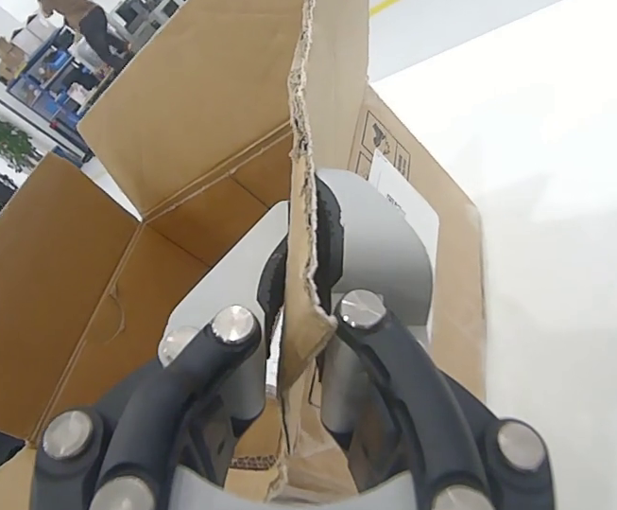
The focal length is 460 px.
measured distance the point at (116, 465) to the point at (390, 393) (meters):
0.043
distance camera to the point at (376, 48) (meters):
2.114
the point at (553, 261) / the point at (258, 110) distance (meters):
0.259
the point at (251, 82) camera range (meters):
0.372
